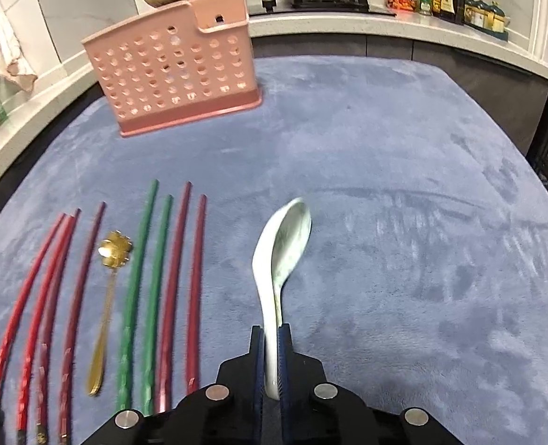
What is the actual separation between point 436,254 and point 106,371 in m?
0.22

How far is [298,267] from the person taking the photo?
17.3 centimetres

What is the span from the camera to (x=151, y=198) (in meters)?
0.23

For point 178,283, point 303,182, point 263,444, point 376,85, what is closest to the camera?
point 263,444

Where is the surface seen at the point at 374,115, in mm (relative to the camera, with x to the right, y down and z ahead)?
(108, -119, 289)

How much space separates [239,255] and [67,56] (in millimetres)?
904

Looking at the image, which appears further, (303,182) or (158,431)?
(303,182)

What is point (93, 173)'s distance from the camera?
290mm

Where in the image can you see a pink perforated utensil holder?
(175, 70)

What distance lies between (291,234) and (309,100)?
0.694 ft

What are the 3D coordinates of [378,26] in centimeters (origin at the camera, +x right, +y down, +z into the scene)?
(23.8, -46.8, 53.6)

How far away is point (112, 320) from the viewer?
6.42 inches

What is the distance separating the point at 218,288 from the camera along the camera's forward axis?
171 millimetres

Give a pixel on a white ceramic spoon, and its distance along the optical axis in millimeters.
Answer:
(281, 248), 172 millimeters

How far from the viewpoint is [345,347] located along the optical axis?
0.14 metres

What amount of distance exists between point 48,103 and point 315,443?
0.70m

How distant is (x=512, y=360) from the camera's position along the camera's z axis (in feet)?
0.36

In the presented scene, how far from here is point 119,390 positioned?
12.7 centimetres

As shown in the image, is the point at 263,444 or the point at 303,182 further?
the point at 303,182

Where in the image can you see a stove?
[330, 0]
